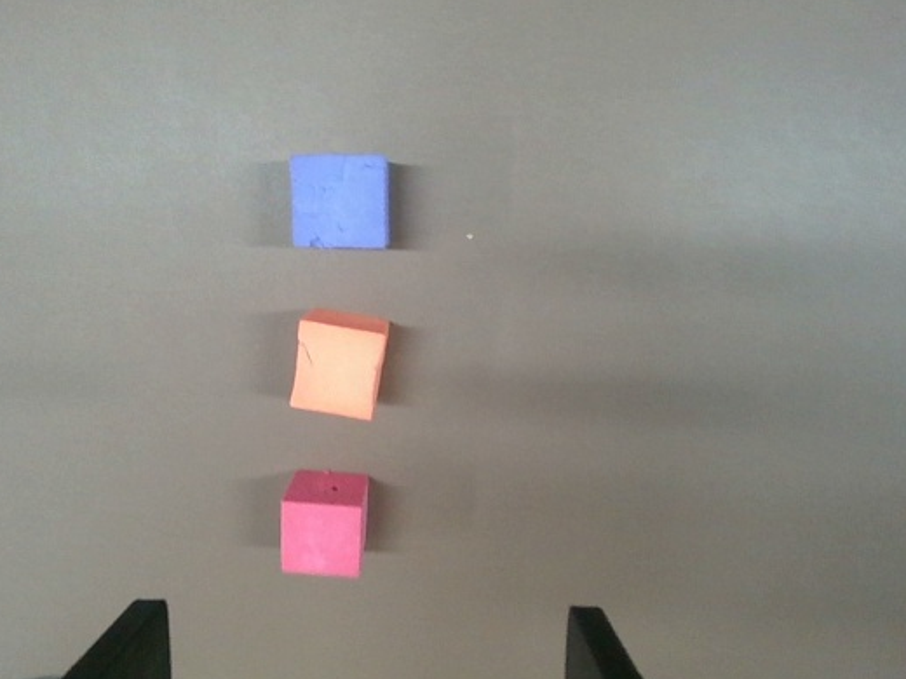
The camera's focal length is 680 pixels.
<question>How far laterally do the gripper fingers have to travel to be aligned with the orange block? Use centimeters. Positive means left.</question>
<answer>3.8</answer>
<question>How much further along its pointing direction must the tool tip go to reach the level of the orange block? Use centimeters.</question>
<answer>31.2</answer>
<question>In the end effector's frame, what's the up/down move from the current aim to the orange block? Use centimeters. Count up as positive.</question>
<answer>6.4</answer>
